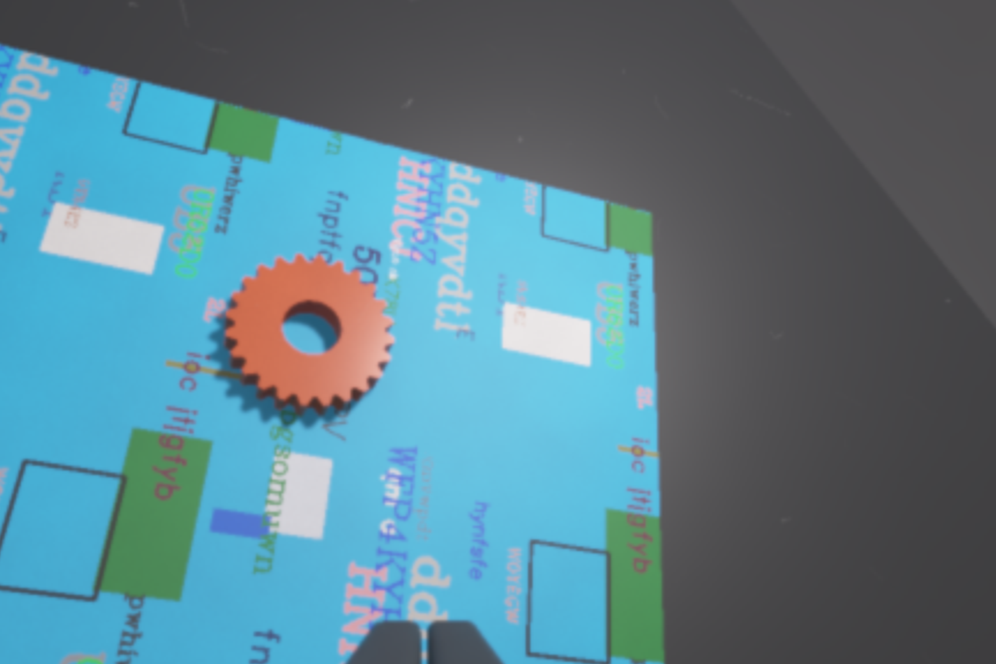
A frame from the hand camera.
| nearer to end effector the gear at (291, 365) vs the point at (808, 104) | gear at (291, 365) |
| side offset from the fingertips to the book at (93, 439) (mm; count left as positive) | +73 |
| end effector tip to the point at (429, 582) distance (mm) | 85 |
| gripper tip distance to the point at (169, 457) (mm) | 100 |
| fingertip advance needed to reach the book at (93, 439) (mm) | 80 |
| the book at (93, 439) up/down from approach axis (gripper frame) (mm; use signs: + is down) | -2 |
